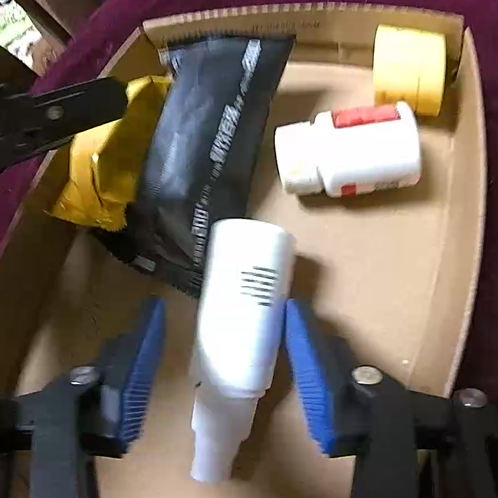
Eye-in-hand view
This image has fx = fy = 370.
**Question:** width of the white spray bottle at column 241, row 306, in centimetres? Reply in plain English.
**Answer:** For the white spray bottle at column 241, row 306, the width is 2.8 centimetres.

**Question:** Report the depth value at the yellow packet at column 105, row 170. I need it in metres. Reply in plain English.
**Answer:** The range from the camera to the yellow packet at column 105, row 170 is 0.150 metres.

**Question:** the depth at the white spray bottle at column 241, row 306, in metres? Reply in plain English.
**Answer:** The camera is separated from the white spray bottle at column 241, row 306 by 0.114 metres.

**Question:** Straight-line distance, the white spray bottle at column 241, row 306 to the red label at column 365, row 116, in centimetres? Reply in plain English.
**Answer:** In the real scene, the white spray bottle at column 241, row 306 and the red label at column 365, row 116 are separated by 8.2 centimetres, point to point.

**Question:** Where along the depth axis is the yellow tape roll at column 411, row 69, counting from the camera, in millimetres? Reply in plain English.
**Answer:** The distance between the lens and the yellow tape roll at column 411, row 69 is 129 millimetres.

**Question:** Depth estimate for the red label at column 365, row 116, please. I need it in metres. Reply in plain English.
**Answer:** The estimated depth of the red label at column 365, row 116 from the camera is 0.125 metres.

